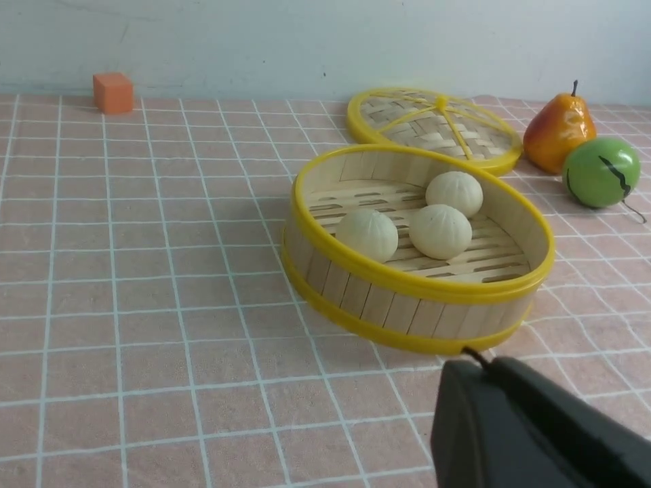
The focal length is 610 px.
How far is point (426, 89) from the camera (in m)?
0.86
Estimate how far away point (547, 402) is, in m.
0.10
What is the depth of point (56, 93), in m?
0.74
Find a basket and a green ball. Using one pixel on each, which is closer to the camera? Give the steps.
Basket: at (427, 306), depth ≈ 43.8 cm
Green ball: at (602, 165), depth ≈ 63.9 cm
Compare the depths: 43.8 < 63.9
Answer: basket
